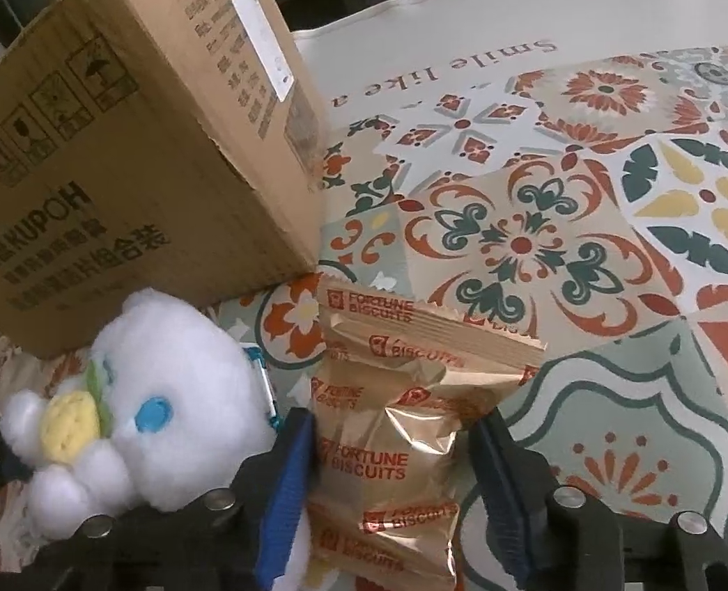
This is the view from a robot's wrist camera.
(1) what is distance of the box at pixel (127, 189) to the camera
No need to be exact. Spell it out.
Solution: one hundred thirty-nine millimetres
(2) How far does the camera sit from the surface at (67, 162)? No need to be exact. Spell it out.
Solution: one hundred twenty-five millimetres
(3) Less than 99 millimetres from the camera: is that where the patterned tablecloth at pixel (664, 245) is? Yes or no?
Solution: no
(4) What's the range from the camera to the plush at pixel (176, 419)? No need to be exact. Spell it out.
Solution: one hundred three millimetres
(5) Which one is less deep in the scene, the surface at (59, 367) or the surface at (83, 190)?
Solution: the surface at (83, 190)
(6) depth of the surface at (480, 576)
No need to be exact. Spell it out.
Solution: ninety-eight millimetres
